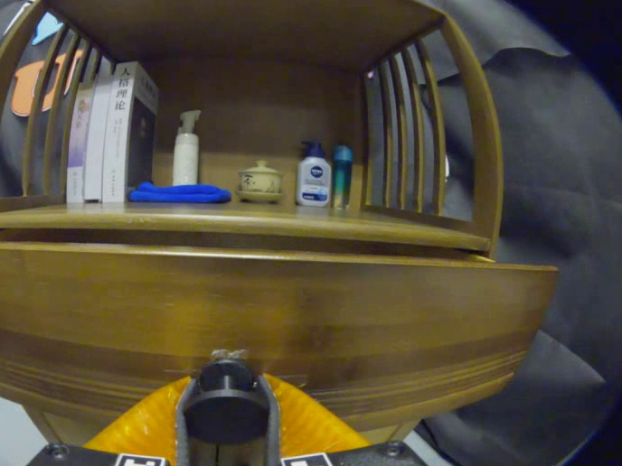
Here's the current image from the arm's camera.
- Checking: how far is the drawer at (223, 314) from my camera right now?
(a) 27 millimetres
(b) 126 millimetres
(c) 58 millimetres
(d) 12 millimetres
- (b)
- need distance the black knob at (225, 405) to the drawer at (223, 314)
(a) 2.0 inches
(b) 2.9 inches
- (a)
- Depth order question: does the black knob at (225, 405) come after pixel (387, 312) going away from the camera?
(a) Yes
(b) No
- (b)
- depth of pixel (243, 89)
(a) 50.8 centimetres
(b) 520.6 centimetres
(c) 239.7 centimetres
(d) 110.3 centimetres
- (a)
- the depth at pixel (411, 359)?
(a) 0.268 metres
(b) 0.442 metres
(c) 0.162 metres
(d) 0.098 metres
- (c)
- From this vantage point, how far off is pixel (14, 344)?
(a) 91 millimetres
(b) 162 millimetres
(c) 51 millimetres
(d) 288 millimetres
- (a)
